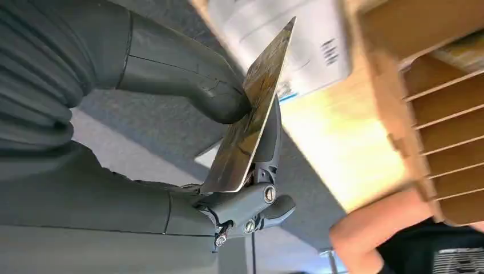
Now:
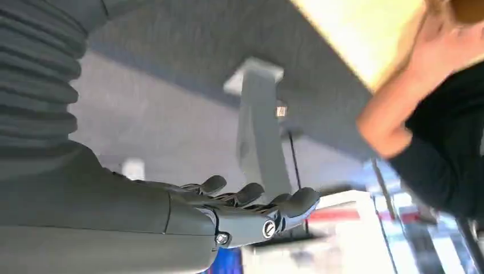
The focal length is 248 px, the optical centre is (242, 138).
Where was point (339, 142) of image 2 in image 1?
[299, 228]
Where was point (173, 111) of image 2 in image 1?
[137, 173]
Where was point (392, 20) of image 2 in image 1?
[371, 164]
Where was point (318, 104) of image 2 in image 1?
[284, 190]
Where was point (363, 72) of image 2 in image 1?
[341, 196]
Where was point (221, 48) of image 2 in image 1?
[201, 124]
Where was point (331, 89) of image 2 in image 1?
[297, 178]
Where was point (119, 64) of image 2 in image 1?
[93, 119]
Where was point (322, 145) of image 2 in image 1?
[282, 229]
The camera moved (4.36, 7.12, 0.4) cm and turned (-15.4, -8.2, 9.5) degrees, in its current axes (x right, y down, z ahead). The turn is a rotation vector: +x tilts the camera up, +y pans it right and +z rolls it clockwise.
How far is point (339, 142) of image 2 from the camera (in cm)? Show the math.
In image 1: (299, 228)
Lens distortion: small
With the camera's turn undone = (299, 228) rotated by (15.4, 8.2, -9.5) degrees = (342, 147)
Parallax in y = 147 − 142 = 5 px, too small to triangulate
Depth by eye ≈ 302.4 cm
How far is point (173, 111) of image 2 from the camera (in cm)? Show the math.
In image 1: (137, 173)
Lens distortion: small
With the camera's turn undone = (137, 173) rotated by (15.4, 8.2, -9.5) degrees = (179, 119)
Parallax in y = 119 − 111 = 8 px, too small to triangulate
Depth by eye ≈ 197.7 cm
